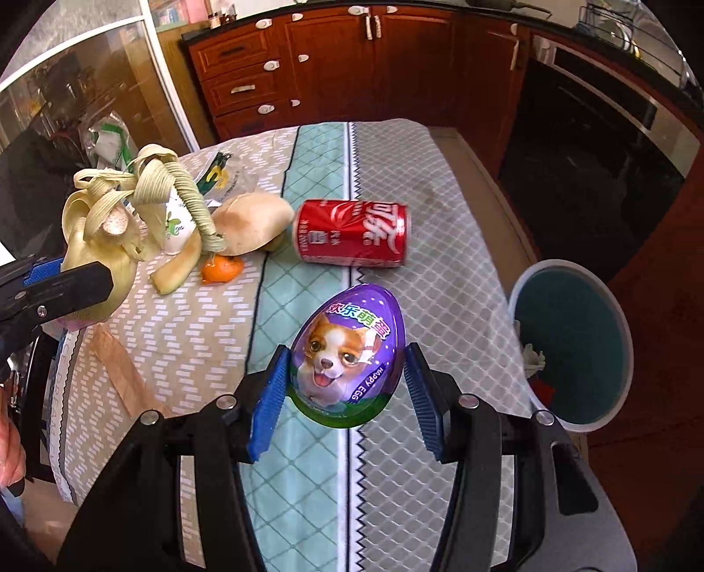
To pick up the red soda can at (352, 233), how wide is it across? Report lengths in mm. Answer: 56
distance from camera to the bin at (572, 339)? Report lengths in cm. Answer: 33.5
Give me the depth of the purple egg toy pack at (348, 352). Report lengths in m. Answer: 0.102
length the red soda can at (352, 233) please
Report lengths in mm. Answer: 93
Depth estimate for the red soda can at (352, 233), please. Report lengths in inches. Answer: 8.3
